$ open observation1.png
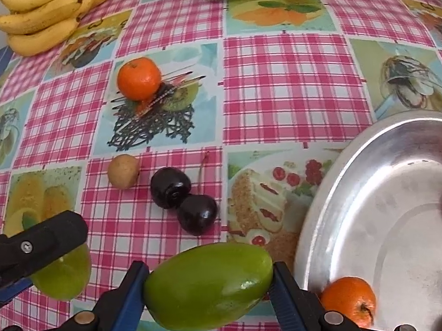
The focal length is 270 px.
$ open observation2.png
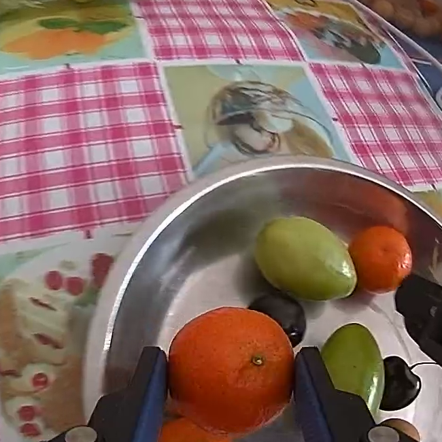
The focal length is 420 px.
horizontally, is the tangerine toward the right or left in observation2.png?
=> right
